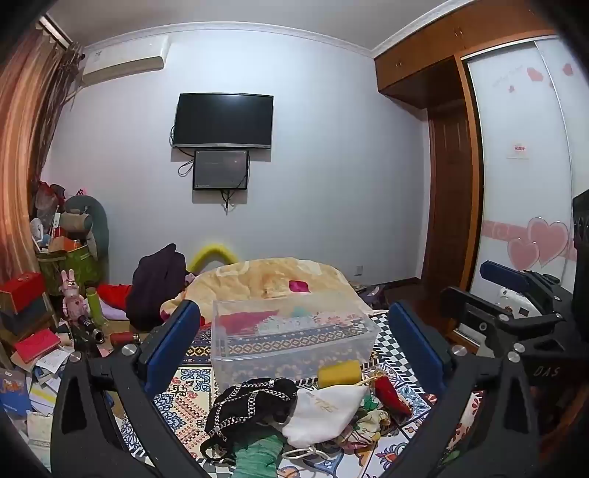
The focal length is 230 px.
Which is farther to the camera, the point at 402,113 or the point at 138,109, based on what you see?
the point at 402,113

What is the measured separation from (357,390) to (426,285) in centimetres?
250.5

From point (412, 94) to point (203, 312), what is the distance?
98.17 inches

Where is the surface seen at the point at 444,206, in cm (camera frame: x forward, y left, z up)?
(195.4, -154.3, 31.9)

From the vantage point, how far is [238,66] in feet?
4.670

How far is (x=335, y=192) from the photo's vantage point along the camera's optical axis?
1871 mm

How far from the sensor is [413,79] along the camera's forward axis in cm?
142.2

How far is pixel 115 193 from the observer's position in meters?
1.313

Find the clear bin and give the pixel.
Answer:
(295, 331)

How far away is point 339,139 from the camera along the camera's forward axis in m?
1.798

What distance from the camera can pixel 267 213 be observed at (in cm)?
172.8

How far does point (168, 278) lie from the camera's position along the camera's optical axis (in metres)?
0.850

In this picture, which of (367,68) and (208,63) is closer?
(208,63)

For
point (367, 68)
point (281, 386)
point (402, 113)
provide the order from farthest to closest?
point (402, 113)
point (367, 68)
point (281, 386)

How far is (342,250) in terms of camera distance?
6.549 ft

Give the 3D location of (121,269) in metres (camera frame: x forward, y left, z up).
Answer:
(1.415, 1.399, -0.258)

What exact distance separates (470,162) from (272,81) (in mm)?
1922

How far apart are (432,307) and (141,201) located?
2696 mm
